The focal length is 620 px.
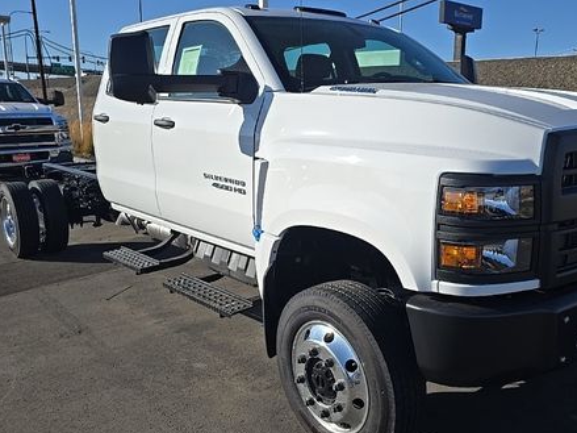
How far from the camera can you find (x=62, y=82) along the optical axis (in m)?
70.3

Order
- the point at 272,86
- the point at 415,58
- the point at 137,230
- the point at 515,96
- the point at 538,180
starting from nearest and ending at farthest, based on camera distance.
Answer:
the point at 538,180
the point at 515,96
the point at 272,86
the point at 415,58
the point at 137,230

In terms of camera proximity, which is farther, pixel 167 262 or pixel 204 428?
pixel 167 262

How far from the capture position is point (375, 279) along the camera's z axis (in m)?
3.24

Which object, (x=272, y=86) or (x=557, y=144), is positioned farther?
(x=272, y=86)

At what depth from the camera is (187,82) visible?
3.19 m

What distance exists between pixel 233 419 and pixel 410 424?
1109 millimetres

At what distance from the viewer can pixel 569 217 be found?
2.42 m

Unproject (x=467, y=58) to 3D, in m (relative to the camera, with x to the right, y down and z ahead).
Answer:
(1.43, -1.26, 4.93)

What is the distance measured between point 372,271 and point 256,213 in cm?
73

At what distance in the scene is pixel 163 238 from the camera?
5025 mm

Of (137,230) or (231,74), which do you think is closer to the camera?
(231,74)

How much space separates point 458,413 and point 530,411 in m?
0.40

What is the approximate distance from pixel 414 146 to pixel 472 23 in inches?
622

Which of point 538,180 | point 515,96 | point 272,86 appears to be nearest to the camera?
point 538,180

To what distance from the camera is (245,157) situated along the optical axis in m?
3.55

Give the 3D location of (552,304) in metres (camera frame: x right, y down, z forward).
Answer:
(1.04, 0.35, 2.39)

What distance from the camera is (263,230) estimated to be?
11.1 feet

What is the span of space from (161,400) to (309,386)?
1.03 m

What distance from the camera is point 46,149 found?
11.3 metres

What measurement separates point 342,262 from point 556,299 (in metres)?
1.25

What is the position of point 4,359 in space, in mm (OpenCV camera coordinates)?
(-1857, 942, 4213)

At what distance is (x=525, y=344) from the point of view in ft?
7.76
